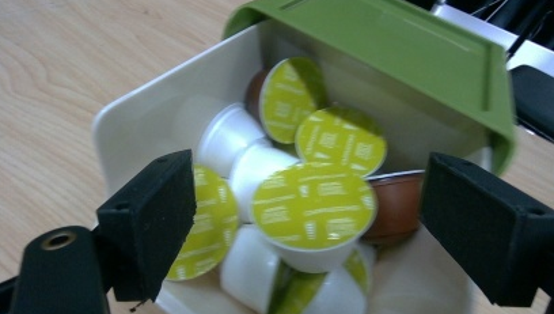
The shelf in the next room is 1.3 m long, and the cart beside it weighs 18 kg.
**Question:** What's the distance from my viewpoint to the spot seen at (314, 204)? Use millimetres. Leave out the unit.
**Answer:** 125

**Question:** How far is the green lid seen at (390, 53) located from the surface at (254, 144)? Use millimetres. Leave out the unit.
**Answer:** 90

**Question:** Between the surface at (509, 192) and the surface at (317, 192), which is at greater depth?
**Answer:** surface at (317, 192)

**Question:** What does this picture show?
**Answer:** A gripper is held over a white container of small cups with yellow-green foil tops, on a light wooden surface.

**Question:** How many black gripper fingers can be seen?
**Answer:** Two

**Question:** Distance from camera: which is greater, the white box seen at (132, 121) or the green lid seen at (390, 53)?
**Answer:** green lid

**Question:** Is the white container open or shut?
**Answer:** The white container is open.

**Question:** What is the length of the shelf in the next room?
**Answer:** The shelf in the next room is 1.3 m long.

